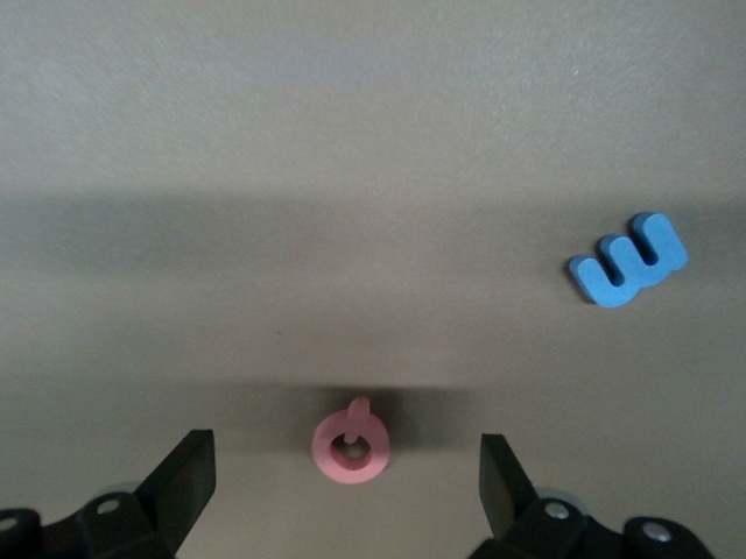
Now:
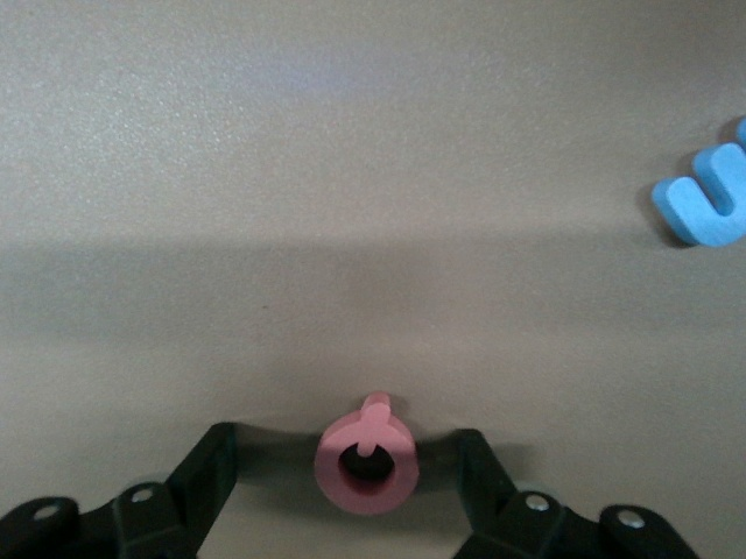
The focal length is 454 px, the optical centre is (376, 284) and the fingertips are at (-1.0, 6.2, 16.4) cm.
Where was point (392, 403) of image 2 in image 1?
[371, 404]
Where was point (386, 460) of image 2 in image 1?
[365, 446]
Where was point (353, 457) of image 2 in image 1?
[341, 443]
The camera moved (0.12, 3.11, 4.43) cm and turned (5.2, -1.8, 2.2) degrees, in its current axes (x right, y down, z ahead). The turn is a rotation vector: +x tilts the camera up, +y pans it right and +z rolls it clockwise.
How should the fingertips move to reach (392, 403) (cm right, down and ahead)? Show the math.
Match in image 1: (371, 404)
Lens distortion: small
With the camera's turn undone = (371, 404) rotated by (-5.2, 1.8, -2.2) degrees = (391, 449)
Shift in y = 449 - 403 = 46 px
Pixels from centre = 449 - 284 = 165 px
Depth = (focal length * move down - pixels from centre * move ahead) / shift = (454 * 3.11 - 165 * 4.43) / 46 = (1411.94 - 730.95) / 46 = 680.99 / 46 = 14.8 cm
Right of the camera = (x - centre x) * depth / focal length = (392 - 376) * 14.8 / 454 = 0.5 cm
Down from the camera = (y - centre y) * depth / focal length = (403 - 284) * 14.8 / 454 = 3.9 cm
From the fingertips = (right, down, depth) - fingertips = (0.5, 3.9, 14.8) - (-1.0, 6.2, 16.4) = (1.5, -2.3, -1.6) cm
If I closed now, would that point be between the fingertips? no
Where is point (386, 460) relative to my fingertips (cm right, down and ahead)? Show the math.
Match in image 1: (365, 446)
Lens distortion: small
With the camera's turn undone = (365, 446) rotated by (-5.2, 1.8, -2.2) degrees = (386, 494)
Shift in y = 494 - 460 = 34 px
Pixels from centre = 494 - 284 = 210 px
Depth = (focal length * move down - pixels from centre * move ahead) / shift = (454 * 3.11 - 210 * 4.43) / 34 = (1411.94 - 930.3) / 34 = 481.64 / 34 = 14.2 cm
Right of the camera = (x - centre x) * depth / focal length = (386 - 376) * 14.2 / 454 = 0.3 cm
Down from the camera = (y - centre y) * depth / focal length = (460 - 284) * 14.2 / 454 = 5.5 cm
From the fingertips = (right, down, depth) - fingertips = (0.3, 5.5, 14.2) - (-1.0, 6.2, 16.4) = (1.3, -0.7, -2.2) cm
If I closed now, would that point be between the fingertips? yes
